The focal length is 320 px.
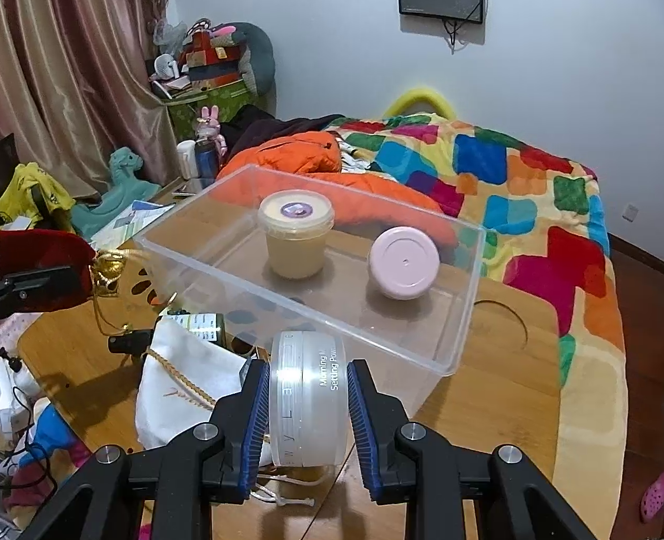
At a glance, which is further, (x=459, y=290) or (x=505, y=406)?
(x=459, y=290)

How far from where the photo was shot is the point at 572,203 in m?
0.567

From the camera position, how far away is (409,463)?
69mm

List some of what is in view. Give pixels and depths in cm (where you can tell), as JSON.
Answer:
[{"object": "clear round powder jar", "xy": [308, 399]}, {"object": "pink round case", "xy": [404, 263], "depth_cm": 26.7}, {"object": "dark green bottle", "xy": [200, 321], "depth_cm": 21.5}, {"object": "patchwork blanket", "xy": [521, 193], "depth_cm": 65.2}, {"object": "beige tub", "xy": [296, 241], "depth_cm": 27.3}, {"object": "pouch", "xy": [42, 257], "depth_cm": 13.2}]

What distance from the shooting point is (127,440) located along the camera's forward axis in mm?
178

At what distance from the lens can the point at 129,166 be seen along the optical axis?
1572mm

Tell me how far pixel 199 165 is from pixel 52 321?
99.0 cm

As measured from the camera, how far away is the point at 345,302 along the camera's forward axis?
294 mm

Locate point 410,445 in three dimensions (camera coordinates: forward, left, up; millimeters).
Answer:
(72, -21, -43)

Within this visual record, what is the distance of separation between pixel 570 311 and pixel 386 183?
0.375 meters

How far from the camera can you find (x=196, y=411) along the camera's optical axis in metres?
0.150

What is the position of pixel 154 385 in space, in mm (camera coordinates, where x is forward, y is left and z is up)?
(150, 96, -62)

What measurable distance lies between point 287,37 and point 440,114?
96.0 centimetres

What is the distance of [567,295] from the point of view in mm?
451

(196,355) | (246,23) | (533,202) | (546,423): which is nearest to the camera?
(196,355)

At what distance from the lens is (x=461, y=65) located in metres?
1.276

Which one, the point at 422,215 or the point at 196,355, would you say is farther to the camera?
the point at 422,215

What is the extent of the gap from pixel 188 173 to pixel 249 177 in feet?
3.082
